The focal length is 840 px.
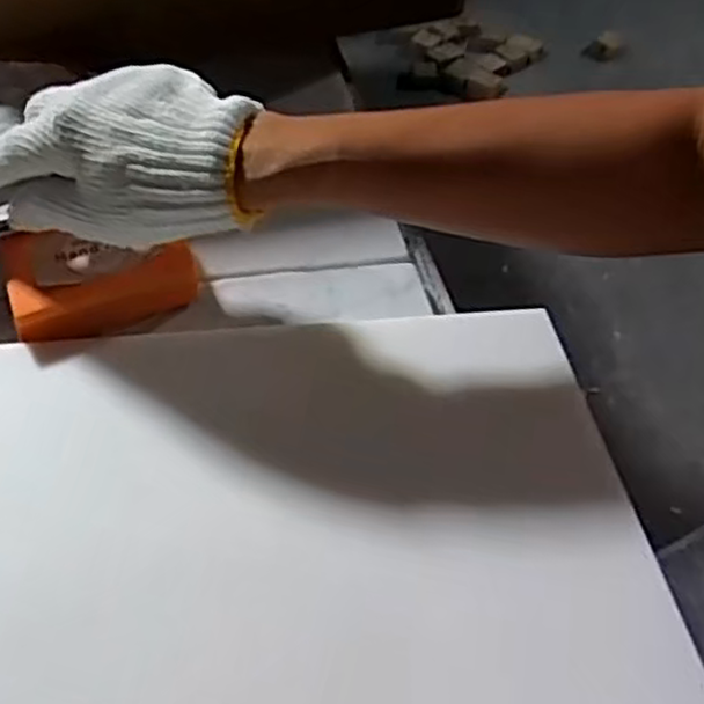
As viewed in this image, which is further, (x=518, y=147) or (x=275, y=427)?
(x=275, y=427)

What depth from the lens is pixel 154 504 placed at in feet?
1.174

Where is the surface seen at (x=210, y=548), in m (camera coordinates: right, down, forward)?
(-0.059, 0.076, 0.356)

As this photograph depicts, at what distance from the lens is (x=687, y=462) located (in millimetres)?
1439

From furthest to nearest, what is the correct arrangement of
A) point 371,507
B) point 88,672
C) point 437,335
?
point 437,335 > point 371,507 > point 88,672

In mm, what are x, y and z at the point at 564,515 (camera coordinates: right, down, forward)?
(86, 63, 375)

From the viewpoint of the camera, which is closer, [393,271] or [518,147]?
[518,147]

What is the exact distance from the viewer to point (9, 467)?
14.28 inches

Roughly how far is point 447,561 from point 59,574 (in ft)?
0.505

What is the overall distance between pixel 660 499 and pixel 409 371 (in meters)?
1.044

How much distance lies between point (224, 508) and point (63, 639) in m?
0.076

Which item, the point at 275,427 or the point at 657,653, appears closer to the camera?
the point at 657,653

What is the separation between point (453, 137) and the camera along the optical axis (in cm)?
35.7

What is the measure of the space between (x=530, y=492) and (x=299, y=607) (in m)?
0.110

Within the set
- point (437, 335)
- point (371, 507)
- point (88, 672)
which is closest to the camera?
point (88, 672)

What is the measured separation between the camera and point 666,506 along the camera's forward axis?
4.393 ft

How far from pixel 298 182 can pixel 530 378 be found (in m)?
0.153

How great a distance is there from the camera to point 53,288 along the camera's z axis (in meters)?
0.406

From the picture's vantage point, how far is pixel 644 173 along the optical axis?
1.135ft

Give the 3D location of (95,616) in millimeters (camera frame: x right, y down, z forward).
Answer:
(-100, 98, 340)

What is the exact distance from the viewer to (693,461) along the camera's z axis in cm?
143.9

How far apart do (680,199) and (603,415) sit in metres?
1.107

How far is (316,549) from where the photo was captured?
362 millimetres
